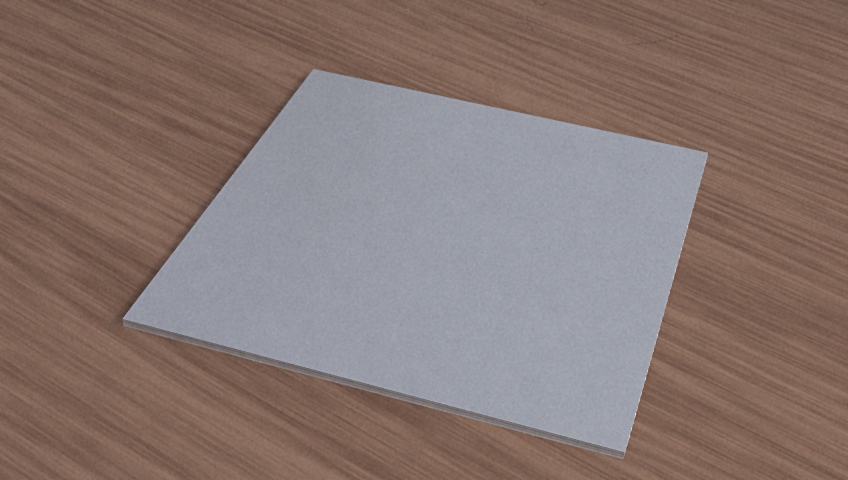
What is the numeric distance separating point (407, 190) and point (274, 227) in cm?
3.3

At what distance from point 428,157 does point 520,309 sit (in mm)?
57

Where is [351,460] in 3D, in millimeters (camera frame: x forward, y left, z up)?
(241, 13, -40)

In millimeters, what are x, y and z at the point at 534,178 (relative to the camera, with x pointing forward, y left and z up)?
(309, -26, 14)

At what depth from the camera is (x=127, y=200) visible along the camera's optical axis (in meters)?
0.299

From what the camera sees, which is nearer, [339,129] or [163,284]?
[163,284]

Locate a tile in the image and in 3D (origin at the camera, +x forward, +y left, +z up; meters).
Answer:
[440,258], at (0.284, -0.004, -0.004)

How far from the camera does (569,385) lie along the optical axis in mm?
256

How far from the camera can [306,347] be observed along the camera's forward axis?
0.856 feet

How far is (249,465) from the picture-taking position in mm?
239

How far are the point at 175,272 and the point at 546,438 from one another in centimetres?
8.7

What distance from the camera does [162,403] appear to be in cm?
25.0

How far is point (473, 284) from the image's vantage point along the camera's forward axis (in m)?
0.278

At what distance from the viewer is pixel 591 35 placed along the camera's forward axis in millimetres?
366

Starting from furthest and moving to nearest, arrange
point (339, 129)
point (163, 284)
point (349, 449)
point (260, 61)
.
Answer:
point (260, 61) > point (339, 129) > point (163, 284) > point (349, 449)

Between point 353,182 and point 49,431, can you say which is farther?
point 353,182

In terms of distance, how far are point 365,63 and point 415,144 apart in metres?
0.042

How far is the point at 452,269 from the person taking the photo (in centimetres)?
28.2
